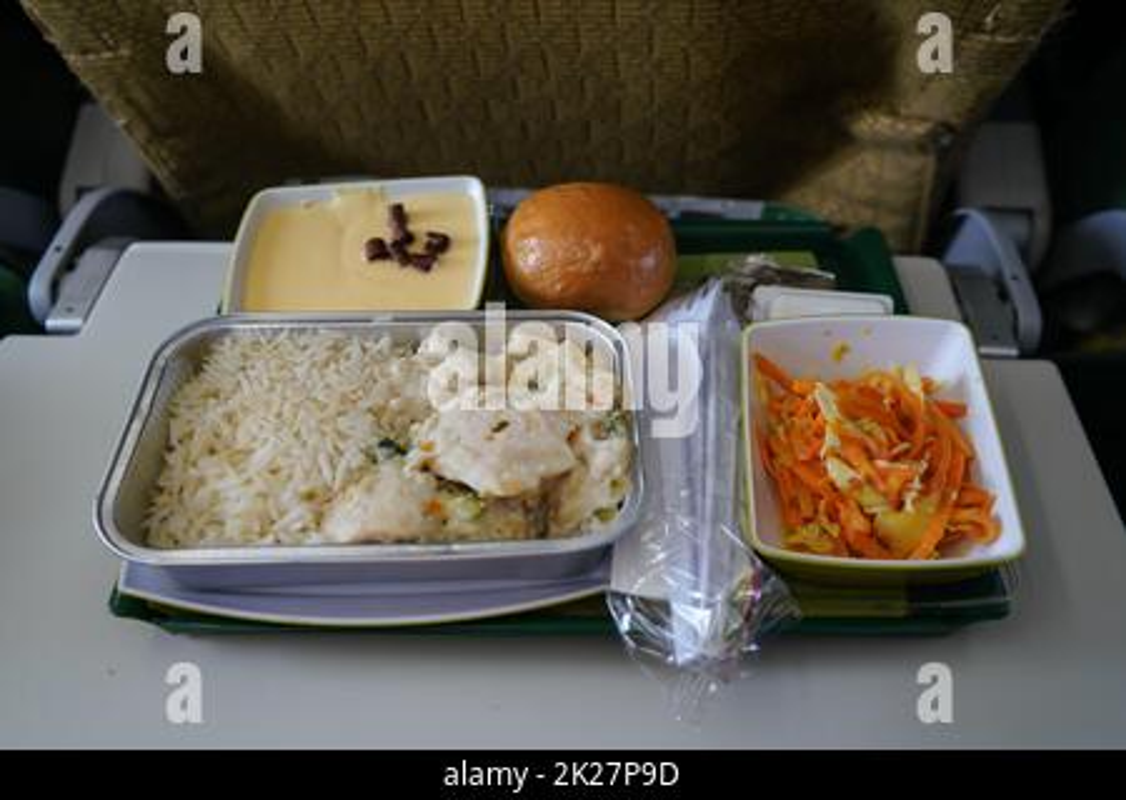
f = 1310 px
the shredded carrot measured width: 95 millimeters.
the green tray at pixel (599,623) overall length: 306 millimeters.
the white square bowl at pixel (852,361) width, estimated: 103 millimeters.
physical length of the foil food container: 180 millimeters.
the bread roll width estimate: 68 millimeters.
